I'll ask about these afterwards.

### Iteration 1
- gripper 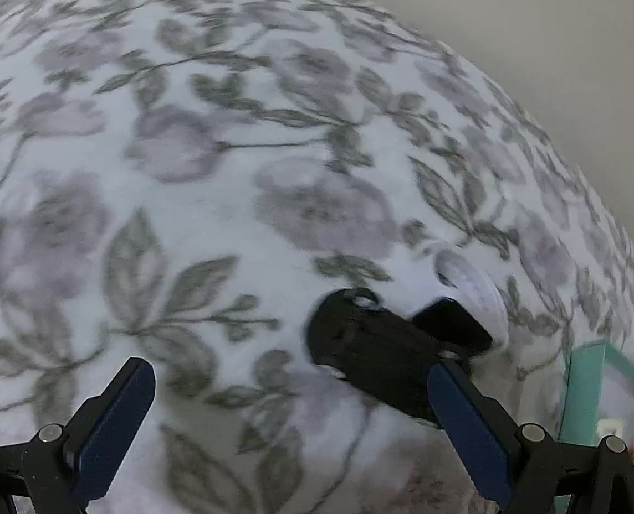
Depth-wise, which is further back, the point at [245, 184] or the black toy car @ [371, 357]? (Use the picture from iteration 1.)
The point at [245, 184], it's more distant.
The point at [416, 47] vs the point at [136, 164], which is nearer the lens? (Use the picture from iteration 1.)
Going with the point at [136, 164].

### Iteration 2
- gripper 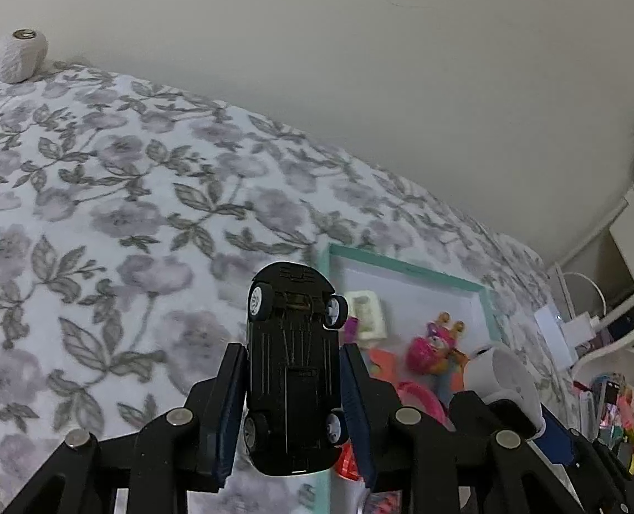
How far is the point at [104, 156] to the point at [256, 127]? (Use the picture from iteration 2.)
It comes to 232 millimetres.

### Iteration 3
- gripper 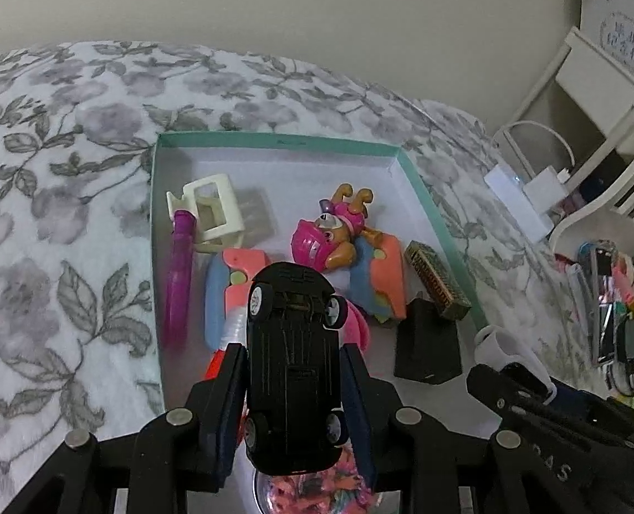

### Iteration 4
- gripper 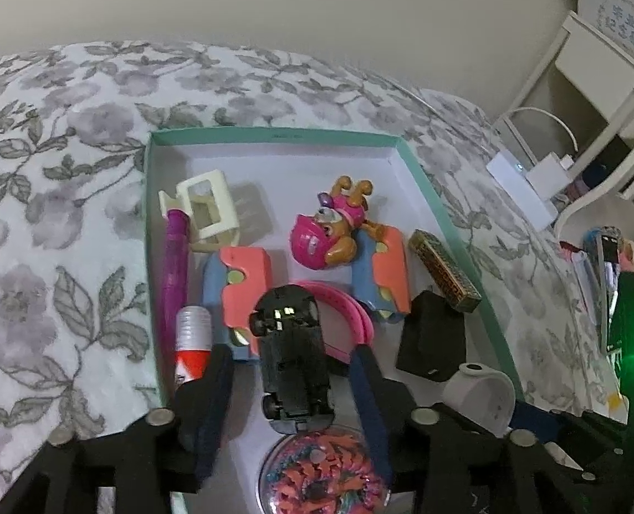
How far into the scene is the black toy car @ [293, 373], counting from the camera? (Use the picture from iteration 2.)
About 103 millimetres from the camera.

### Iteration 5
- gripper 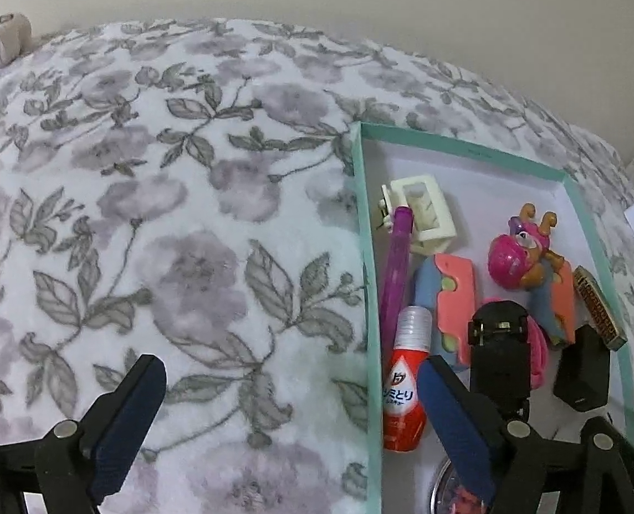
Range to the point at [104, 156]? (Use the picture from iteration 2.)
Roughly 338 millimetres from the viewpoint.

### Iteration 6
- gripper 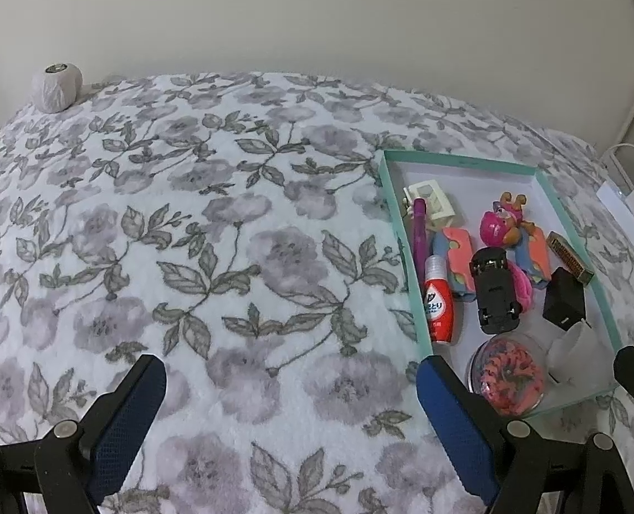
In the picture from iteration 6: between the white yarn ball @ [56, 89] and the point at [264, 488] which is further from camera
The white yarn ball @ [56, 89] is the farther one.
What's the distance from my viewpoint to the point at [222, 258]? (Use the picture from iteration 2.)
322 millimetres, roughly.
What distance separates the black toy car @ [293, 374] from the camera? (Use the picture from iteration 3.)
The camera is 102 millimetres from the black toy car @ [293, 374].
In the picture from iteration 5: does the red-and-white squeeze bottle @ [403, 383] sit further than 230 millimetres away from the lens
Nope
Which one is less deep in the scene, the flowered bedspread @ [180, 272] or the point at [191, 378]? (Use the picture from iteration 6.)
Pretty sure it's the point at [191, 378].
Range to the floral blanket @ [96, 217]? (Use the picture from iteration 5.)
Estimated at 207 millimetres.
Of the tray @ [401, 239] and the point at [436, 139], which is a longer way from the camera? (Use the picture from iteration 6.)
The point at [436, 139] lies farther out.
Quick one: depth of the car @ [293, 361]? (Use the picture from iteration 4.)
Somewhere near 160 millimetres.
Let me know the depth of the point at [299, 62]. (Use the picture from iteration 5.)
It's roughly 336 millimetres from the lens.
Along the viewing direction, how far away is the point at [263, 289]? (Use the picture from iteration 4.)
Looks like 196 millimetres.
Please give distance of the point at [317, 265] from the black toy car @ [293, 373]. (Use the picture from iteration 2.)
approx 255 millimetres
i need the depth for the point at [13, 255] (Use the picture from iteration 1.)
Roughly 108 millimetres from the viewpoint.
